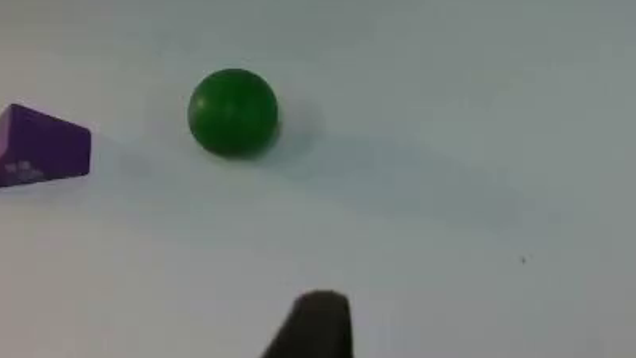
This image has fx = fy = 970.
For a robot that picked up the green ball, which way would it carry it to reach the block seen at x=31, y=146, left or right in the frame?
Left.

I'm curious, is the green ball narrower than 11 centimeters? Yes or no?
Yes.

